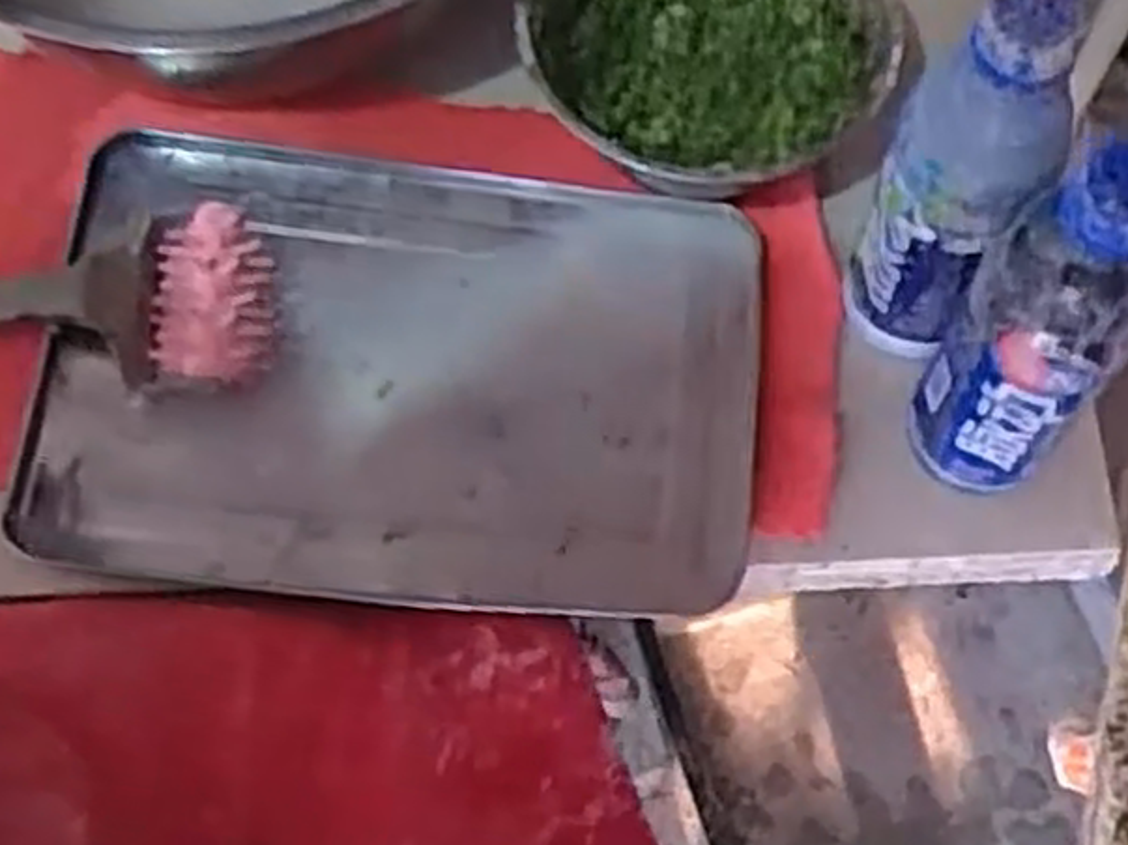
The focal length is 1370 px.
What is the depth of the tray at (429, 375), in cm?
67.3
